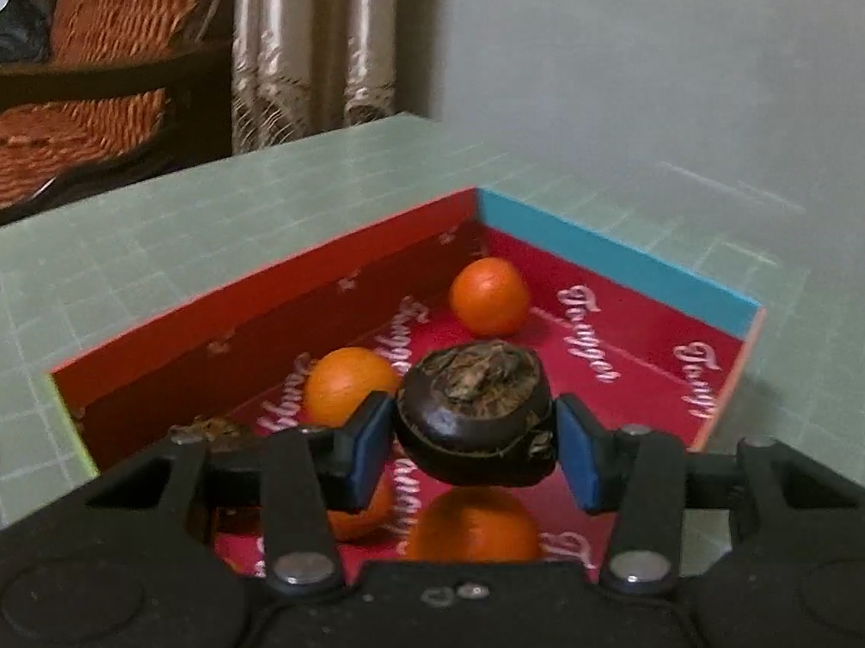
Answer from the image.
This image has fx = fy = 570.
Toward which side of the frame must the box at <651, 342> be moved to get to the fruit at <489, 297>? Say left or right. Left.
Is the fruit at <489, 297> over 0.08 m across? No.
